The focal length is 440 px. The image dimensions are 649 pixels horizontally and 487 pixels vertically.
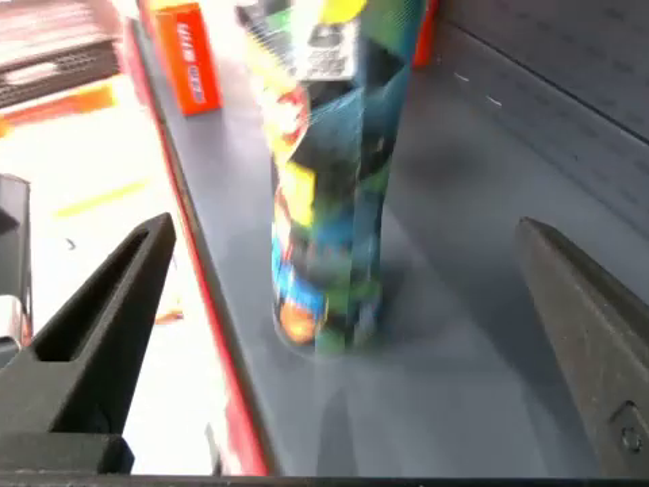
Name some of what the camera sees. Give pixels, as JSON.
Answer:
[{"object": "standing can", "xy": [331, 203]}]

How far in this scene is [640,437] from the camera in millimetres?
76

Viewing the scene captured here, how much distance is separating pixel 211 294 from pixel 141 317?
0.581 feet

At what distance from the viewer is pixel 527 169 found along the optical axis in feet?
1.260

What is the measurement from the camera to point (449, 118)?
0.444 m

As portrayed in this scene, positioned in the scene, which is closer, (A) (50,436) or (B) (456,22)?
(A) (50,436)

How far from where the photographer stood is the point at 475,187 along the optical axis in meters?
0.369

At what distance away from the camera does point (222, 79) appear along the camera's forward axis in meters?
0.454

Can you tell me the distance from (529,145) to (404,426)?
0.291 meters

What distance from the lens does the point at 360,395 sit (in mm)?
251

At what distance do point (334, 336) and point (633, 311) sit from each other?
7.02 inches

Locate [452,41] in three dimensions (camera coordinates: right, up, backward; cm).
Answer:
(13.1, 20.8, -45.4)

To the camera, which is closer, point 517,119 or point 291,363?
point 291,363

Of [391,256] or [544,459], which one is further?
[391,256]

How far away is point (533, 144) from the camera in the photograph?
40.1 centimetres

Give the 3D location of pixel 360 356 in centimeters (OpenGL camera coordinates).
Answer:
(2.2, -6.8, -26.6)

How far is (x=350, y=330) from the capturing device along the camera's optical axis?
0.254 m

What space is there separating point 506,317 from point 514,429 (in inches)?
2.89
